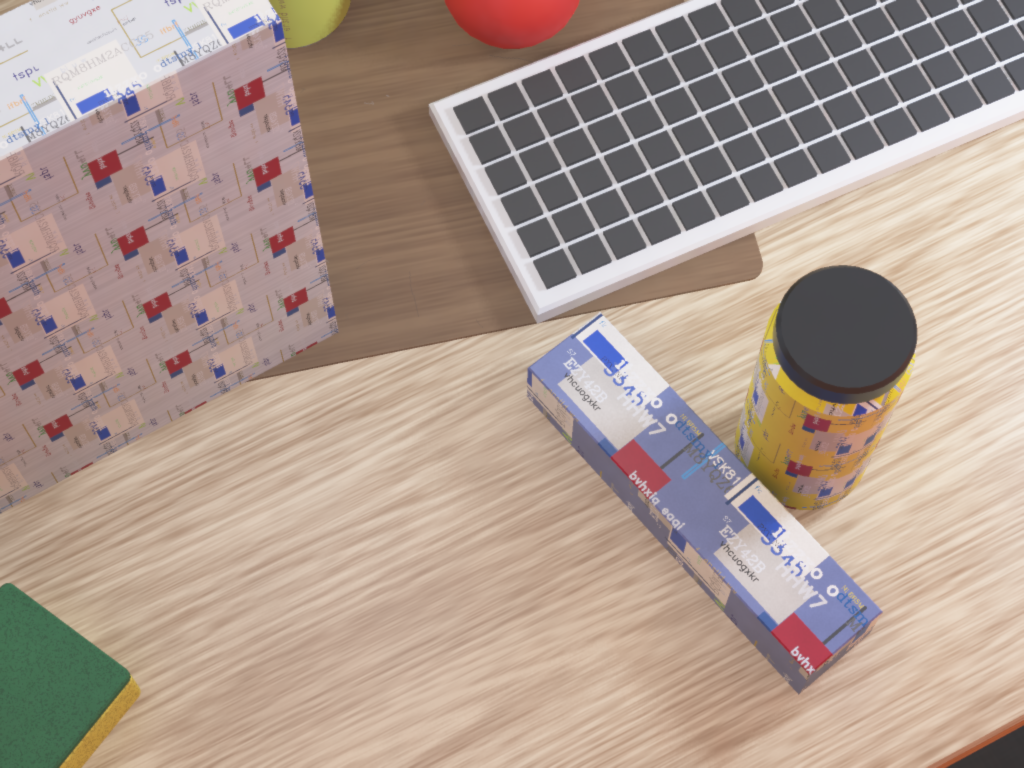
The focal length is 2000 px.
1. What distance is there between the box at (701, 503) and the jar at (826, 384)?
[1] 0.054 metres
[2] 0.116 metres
2
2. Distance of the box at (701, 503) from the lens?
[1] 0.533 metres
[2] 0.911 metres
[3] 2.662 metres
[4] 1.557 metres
2
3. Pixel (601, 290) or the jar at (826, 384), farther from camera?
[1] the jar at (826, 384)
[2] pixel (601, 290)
2
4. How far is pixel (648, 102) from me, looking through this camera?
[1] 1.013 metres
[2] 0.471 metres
1
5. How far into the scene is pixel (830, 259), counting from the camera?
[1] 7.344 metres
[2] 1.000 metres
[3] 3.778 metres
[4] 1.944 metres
2
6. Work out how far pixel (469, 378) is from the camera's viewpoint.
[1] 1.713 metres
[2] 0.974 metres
2
